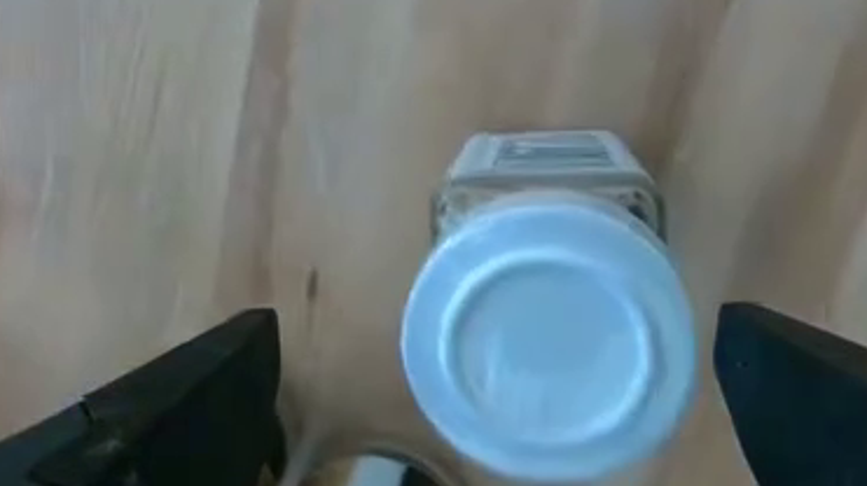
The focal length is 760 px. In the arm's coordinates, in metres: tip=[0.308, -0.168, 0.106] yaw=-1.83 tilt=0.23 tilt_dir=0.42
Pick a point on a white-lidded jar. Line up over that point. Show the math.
White-lidded jar: at (545, 314)
Going straight down, the gripper lands at: (490, 327)
Error right in the picture ≈ 0.007 m
Error up in the picture ≈ 0.003 m
Picture right, in the arm's axes = (cos(yaw), sin(yaw)) = (cos(-1.83), sin(-1.83)) = (-0.256, -0.967)
Picture up, in the arm's axes = (-sin(yaw), cos(yaw)) = (0.967, -0.256)
Move = error right × picture right + error up × picture up = 0.007 × (-0.256, -0.967) + 0.003 × (0.967, -0.256) = (0.001, -0.008) m
Target = tip + move = (0.308, -0.168) + (0.001, -0.008) = (0.309, -0.176) m
Distance to move = √(0.001² + (-0.008)²) = 0.008 m
Lined up already (within 0.02 m)? 0.008 < 0.02, so yes
